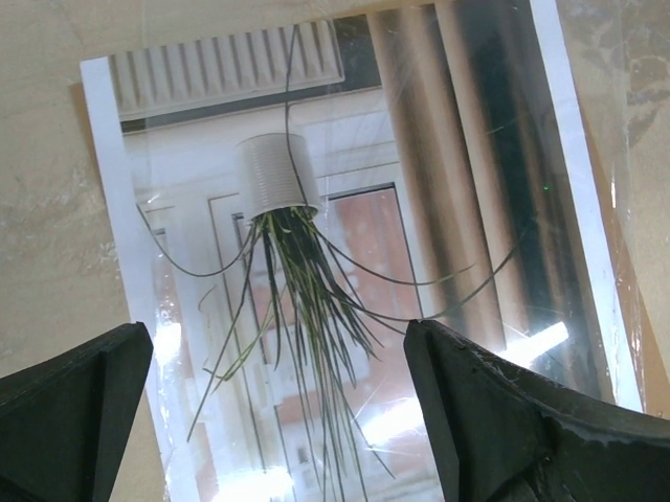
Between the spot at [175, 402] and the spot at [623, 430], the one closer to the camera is the spot at [623, 430].
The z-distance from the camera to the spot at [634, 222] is 30.9 centimeters.
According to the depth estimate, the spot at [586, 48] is 30.7 centimeters from the camera.
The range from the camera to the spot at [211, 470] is 25.4 centimeters.
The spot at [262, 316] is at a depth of 26.1 centimeters.
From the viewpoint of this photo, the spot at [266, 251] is 26.2 centimeters away.
